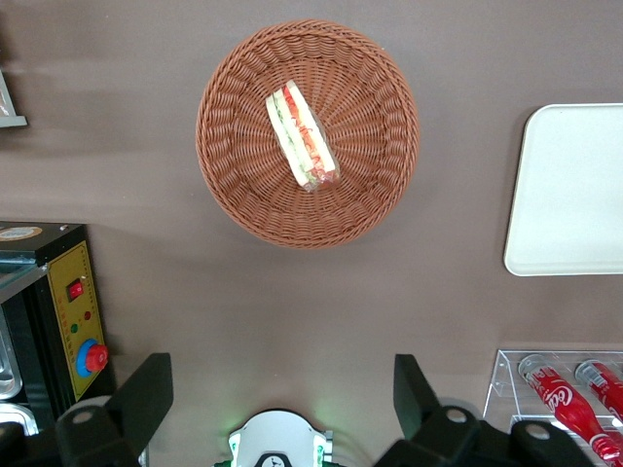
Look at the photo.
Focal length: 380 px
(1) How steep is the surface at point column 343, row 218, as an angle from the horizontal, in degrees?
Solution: 55
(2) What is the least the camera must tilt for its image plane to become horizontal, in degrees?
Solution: 19
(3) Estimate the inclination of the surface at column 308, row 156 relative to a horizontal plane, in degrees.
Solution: 43
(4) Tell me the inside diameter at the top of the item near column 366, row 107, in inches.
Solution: 10.7
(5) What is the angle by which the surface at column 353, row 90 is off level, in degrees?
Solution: 5
